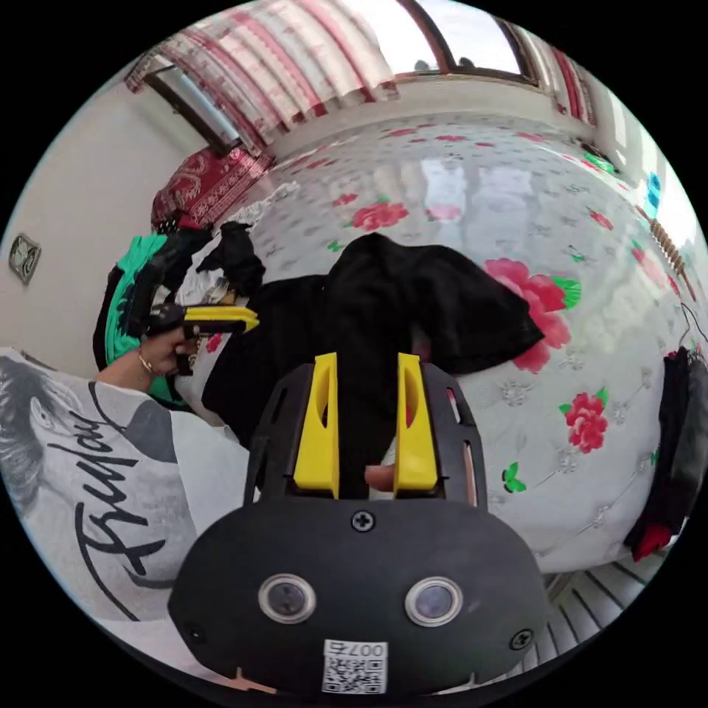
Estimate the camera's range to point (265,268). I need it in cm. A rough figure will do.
51 cm

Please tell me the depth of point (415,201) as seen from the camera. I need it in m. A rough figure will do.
0.42 m

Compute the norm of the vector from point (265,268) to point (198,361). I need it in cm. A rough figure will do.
32 cm

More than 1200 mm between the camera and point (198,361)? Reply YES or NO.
NO

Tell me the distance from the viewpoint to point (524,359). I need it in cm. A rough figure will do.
22 cm

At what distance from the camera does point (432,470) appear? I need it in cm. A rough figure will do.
6 cm

